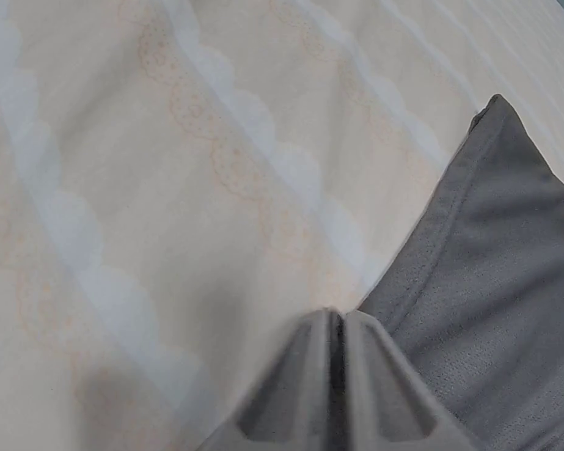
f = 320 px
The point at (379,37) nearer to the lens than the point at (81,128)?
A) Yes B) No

B

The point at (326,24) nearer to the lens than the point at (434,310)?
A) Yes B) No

B

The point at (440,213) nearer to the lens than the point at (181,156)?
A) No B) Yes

A

